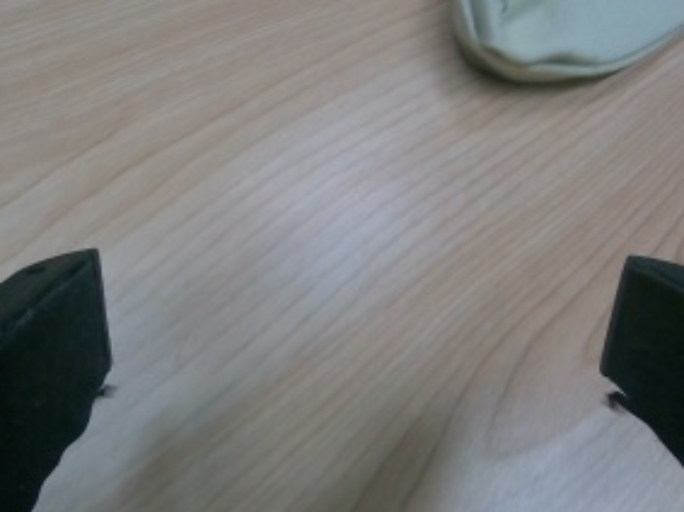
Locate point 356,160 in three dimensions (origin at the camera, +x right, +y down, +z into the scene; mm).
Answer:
(4, -29, 163)

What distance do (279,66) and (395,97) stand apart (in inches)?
1.62

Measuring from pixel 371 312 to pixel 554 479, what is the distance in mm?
57

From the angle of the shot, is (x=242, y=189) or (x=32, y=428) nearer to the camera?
(x=32, y=428)

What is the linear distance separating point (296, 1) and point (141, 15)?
0.057m

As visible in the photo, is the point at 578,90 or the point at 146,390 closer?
the point at 146,390

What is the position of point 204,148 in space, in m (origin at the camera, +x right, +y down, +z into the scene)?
(-0.041, -0.032, 0.155)

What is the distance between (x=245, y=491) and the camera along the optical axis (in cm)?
11.0

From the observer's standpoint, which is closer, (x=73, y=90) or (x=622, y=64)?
(x=73, y=90)

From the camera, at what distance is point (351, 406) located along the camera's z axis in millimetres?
124

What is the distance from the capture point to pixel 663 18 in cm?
22.3

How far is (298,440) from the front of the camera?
11.8cm

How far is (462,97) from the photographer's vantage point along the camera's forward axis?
0.186m

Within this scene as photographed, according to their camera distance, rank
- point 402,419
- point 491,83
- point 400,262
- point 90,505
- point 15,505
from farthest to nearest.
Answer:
1. point 491,83
2. point 400,262
3. point 402,419
4. point 90,505
5. point 15,505

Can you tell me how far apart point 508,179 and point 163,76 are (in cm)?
11.6

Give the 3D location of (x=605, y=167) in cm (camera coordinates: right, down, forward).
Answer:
(8.7, -2.9, 18.0)

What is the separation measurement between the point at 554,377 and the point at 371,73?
115 millimetres

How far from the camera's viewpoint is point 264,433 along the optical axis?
117mm

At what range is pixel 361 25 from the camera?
7.77 inches

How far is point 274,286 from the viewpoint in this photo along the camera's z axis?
0.136 meters

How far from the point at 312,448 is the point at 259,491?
1.5 centimetres

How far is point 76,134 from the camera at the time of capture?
150mm

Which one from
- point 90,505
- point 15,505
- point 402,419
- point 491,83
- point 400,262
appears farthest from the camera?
point 491,83
